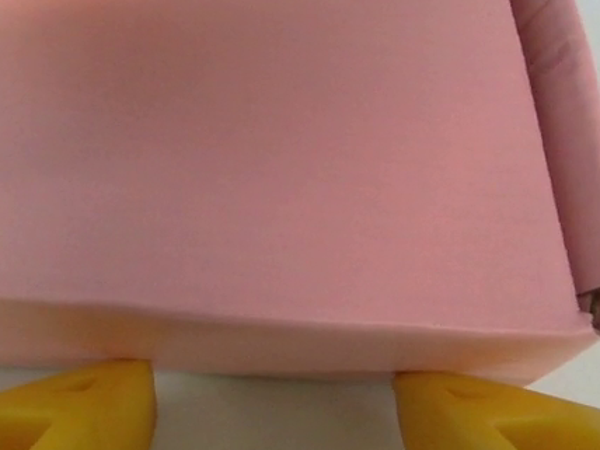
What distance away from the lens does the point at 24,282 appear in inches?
2.64

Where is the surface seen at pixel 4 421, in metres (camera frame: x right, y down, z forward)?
(-0.038, 0.025, 0.071)

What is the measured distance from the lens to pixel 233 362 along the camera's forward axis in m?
0.090

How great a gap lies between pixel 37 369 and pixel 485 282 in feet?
0.240

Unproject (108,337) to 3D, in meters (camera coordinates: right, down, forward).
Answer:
(-0.027, 0.016, 0.078)

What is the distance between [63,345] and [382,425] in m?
0.055

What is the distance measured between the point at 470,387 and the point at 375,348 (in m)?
0.015

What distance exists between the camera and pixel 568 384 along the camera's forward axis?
109 mm

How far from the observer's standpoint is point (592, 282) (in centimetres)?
8.1

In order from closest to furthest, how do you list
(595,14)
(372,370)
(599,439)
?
1. (599,439)
2. (372,370)
3. (595,14)

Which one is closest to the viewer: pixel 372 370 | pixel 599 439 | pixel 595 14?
pixel 599 439

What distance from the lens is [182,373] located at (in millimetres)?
97

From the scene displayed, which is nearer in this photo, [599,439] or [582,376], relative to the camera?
[599,439]

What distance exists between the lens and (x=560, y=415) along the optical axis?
0.074 meters

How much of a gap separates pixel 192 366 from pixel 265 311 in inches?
1.09

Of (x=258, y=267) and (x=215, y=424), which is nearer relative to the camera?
(x=258, y=267)

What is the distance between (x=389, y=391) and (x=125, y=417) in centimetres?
4.7

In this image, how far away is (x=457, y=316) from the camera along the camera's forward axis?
76 mm

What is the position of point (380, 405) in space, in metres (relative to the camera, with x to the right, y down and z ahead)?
(0.014, 0.032, 0.101)

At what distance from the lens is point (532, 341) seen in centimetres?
8.0

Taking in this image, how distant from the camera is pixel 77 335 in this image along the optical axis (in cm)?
7.8

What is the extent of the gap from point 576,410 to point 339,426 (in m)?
0.039
